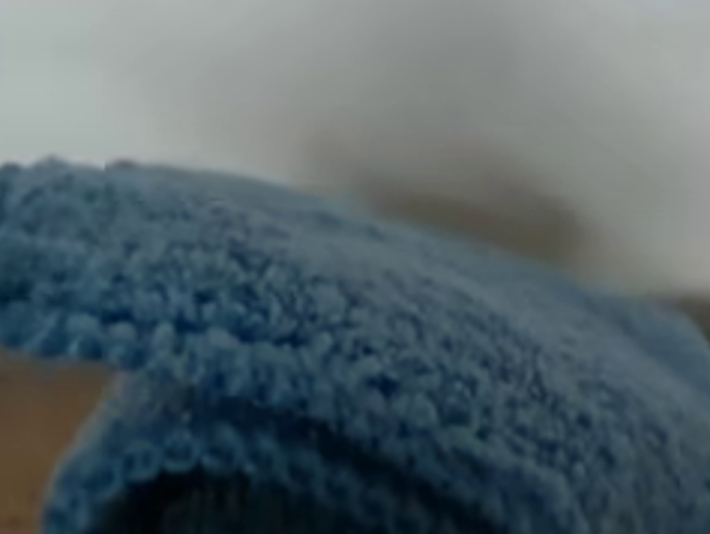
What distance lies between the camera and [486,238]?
33.3 centimetres

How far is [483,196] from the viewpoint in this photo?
31.9cm

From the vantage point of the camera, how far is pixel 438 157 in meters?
0.308

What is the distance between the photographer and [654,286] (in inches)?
13.47

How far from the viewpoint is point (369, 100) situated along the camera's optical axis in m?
0.293

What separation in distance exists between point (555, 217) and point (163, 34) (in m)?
0.136

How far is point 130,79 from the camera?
294mm

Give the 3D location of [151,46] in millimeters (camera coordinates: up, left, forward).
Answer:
(62, 56, 284)

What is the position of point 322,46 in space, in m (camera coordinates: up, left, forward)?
(0.062, 0.008, 0.279)

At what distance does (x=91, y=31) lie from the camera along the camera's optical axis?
282 millimetres

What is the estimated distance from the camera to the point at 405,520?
0.258 ft

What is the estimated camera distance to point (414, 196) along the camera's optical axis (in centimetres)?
32.1

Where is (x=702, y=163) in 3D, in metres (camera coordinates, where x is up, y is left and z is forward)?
(0.033, -0.112, 0.301)

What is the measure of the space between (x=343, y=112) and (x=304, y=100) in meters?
0.012
